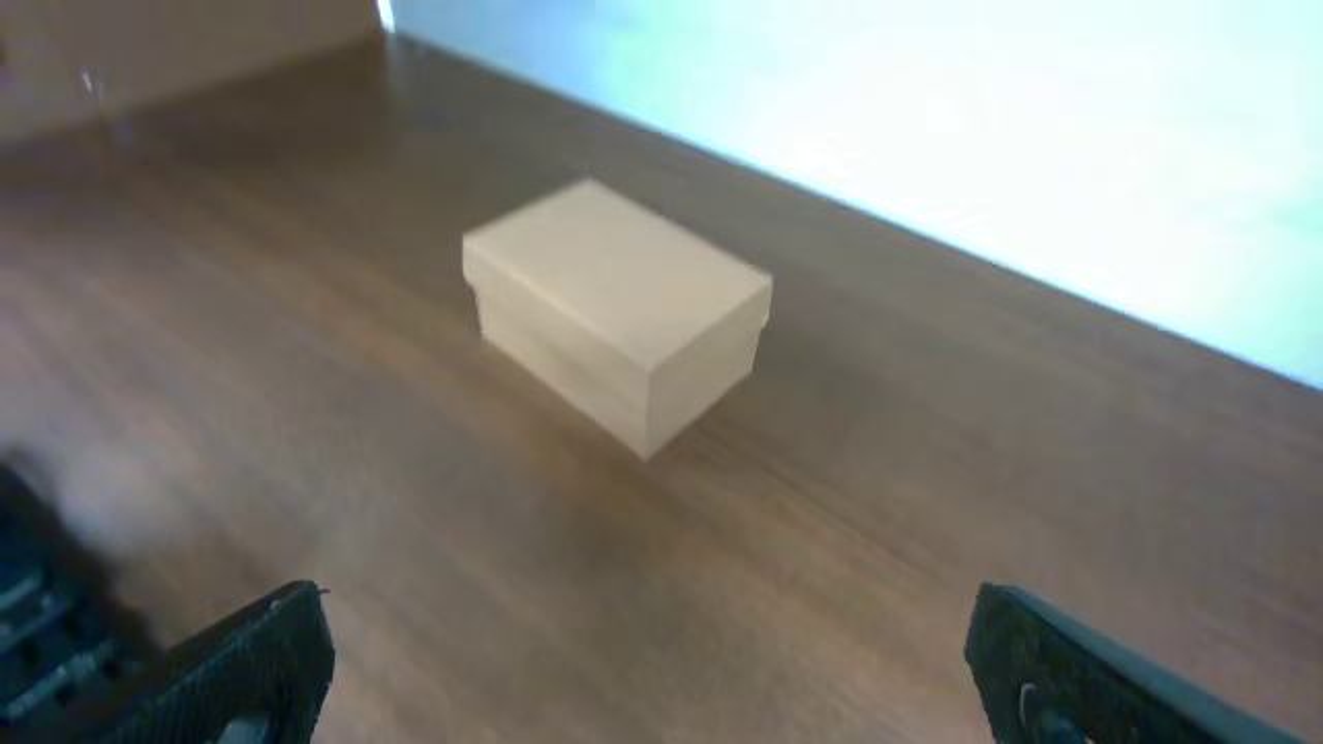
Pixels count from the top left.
- the container at pixel (623,311) measured width: 22.3 centimeters
